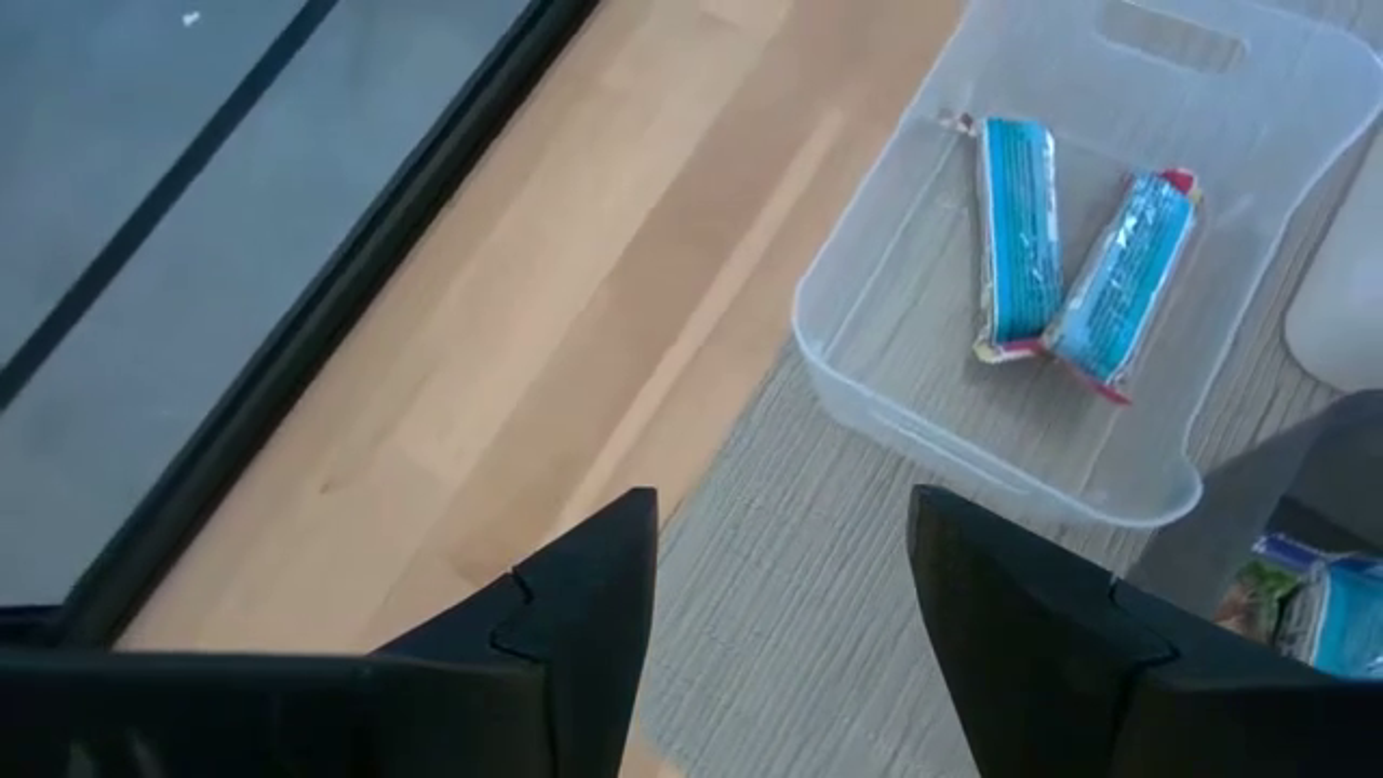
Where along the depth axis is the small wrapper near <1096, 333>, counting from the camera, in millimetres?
270 millimetres

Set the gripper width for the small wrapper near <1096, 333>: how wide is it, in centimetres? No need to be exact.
3 centimetres

